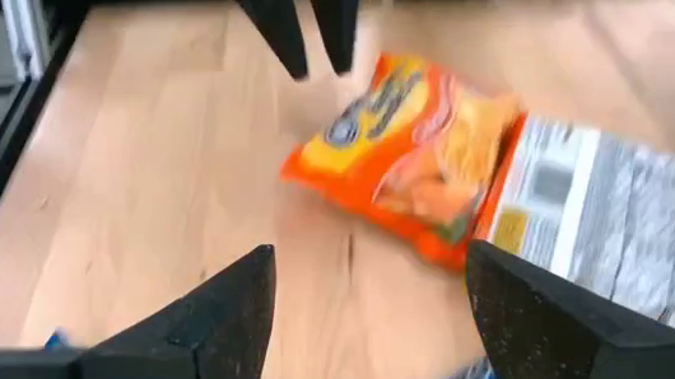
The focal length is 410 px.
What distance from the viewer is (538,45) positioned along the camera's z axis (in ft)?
1.21

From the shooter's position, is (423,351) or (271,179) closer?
(423,351)

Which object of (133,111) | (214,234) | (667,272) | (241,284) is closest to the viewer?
(241,284)

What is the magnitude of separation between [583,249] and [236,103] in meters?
0.25

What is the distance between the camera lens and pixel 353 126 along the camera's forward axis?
256mm

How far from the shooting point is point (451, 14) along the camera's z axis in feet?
1.29

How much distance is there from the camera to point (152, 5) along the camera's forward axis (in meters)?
0.40

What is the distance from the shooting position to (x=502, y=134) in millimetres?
260

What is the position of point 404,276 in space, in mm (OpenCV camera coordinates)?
(38, 50, 238)

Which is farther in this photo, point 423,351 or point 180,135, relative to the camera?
point 180,135

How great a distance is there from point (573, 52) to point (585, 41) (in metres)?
0.02

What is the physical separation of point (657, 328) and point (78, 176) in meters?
0.31

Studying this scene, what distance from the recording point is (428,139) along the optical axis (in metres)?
0.25

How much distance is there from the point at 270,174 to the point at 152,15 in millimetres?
232

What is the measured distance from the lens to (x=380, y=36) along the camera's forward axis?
0.37 meters

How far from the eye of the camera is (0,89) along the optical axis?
0.32 meters

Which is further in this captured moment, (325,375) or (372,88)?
(372,88)

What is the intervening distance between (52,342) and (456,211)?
21.5 centimetres

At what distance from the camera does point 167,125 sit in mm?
307

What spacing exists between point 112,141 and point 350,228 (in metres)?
0.19

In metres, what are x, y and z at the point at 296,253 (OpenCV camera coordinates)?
(-0.025, 0.038, 0.245)

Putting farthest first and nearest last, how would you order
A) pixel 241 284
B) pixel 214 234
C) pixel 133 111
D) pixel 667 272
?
pixel 133 111, pixel 214 234, pixel 667 272, pixel 241 284

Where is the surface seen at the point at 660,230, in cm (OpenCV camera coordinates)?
(16.7, 2.2, 21.5)
